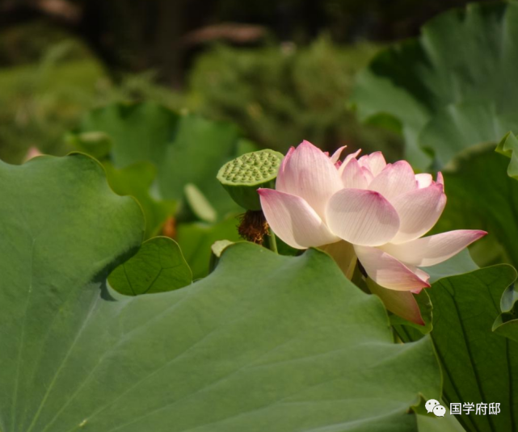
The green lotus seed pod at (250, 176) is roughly 5.7 cm across.
